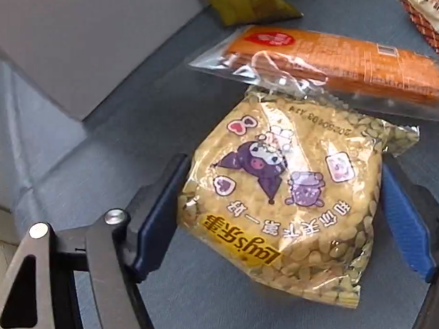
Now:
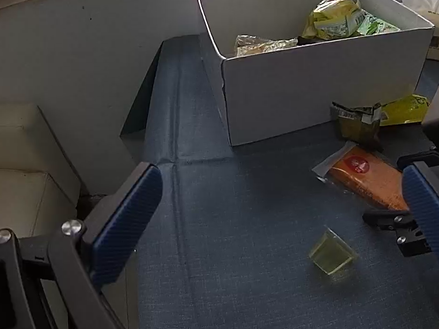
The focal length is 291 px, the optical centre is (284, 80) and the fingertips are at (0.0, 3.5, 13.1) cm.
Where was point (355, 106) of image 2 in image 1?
out of view
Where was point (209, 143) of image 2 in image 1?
[61, 132]
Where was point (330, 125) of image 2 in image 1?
[202, 19]
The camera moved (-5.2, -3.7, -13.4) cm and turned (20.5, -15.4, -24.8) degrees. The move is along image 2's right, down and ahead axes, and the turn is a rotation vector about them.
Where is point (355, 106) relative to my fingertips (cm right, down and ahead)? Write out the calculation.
Match in image 1: out of view, so can't triangulate
Depth ≈ 38.0 cm
Right of the camera ≈ 9.5 cm
Down from the camera ≈ 3.4 cm
From the fingertips = (right, down, depth) - fingertips = (9.5, 3.4, 38.0) - (0.0, 3.5, 13.1) = (9.5, -0.1, 24.9) cm
Is that point where the fingertips would close? no
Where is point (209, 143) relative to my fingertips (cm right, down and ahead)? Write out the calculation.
Match in image 1: (61, 132)
Lens distortion: too large to triangulate
Depth ≈ 33.3 cm
Right of the camera ≈ -8.9 cm
Down from the camera ≈ 7.5 cm
From the fingertips = (right, down, depth) - fingertips = (-8.9, 7.5, 33.3) - (0.0, 3.5, 13.1) = (-8.9, 4.0, 20.2) cm
Is that point where the fingertips would close? no
